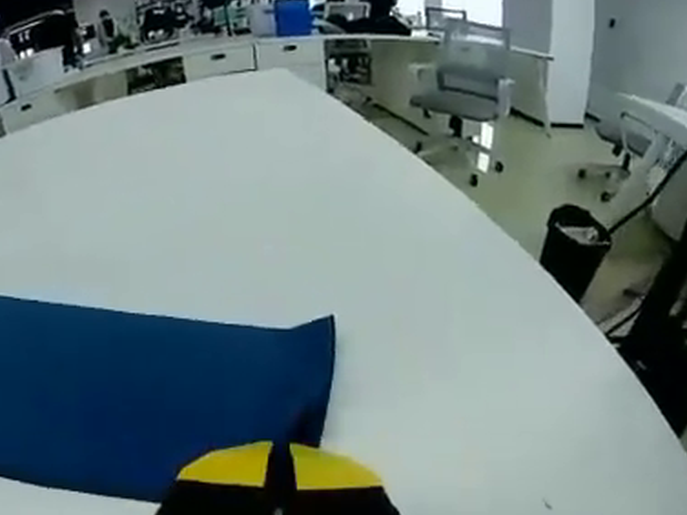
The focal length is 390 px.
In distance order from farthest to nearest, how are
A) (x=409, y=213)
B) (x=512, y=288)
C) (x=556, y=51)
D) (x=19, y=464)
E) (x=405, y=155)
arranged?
(x=556, y=51) → (x=405, y=155) → (x=409, y=213) → (x=512, y=288) → (x=19, y=464)

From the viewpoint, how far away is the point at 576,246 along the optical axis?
3.853ft

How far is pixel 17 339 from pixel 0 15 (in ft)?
21.723

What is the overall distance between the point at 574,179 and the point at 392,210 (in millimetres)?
2548

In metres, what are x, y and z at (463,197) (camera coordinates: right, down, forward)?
(0.106, -0.051, 0.321)

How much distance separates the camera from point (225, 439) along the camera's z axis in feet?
0.467

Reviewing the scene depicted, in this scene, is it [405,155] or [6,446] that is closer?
[6,446]

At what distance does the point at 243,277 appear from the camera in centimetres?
23.2

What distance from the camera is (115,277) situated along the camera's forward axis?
0.230 meters

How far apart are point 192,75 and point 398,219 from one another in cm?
195.3

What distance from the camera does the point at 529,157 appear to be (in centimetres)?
250.4

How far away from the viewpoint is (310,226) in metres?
0.279

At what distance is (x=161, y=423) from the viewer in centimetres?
14.6

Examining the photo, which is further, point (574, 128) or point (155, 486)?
point (574, 128)

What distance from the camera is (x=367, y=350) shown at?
18.9 cm

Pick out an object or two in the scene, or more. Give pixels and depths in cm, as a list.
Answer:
- blue sleeve [90,390]: 15.4 cm
- dark bin [576,244]: 117.3 cm
- office chair [467,90]: 207.4 cm

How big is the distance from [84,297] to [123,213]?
11.5 cm

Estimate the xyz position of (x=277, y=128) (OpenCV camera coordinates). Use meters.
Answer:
(-0.081, -0.168, 0.473)
